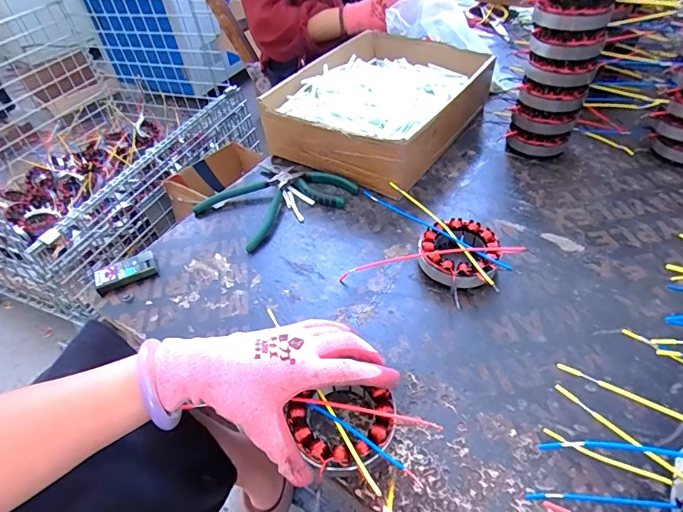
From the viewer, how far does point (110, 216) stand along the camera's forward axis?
1.05m

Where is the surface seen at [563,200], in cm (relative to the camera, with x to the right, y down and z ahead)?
(29.1, -7.3, 54.9)

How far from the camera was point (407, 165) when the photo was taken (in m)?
0.54

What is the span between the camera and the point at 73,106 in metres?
1.61

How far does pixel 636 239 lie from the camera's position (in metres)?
0.49

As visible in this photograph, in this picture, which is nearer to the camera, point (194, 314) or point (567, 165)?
point (194, 314)

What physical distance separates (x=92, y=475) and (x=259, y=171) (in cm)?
42.8

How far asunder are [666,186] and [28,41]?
1.89m

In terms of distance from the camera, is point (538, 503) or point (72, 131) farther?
point (72, 131)

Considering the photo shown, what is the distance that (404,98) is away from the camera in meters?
0.63

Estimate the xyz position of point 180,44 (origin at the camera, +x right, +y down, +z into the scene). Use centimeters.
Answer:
(-50.0, -65.8, 130.7)

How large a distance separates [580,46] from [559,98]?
64 mm

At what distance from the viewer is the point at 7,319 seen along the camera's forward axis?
1230 millimetres

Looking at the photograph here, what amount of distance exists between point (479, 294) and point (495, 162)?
0.26 m

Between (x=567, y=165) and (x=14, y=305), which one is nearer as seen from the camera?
(x=567, y=165)

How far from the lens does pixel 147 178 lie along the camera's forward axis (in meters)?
1.16

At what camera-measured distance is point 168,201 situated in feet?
3.68

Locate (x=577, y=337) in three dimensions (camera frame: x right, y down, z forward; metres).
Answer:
(0.226, 0.078, 0.402)

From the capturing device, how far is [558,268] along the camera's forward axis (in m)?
0.47

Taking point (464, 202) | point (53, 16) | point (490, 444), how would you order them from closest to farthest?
point (490, 444), point (464, 202), point (53, 16)

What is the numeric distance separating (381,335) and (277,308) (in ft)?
0.38

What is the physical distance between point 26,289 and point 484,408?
3.904 feet

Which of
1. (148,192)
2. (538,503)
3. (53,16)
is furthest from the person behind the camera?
(53,16)
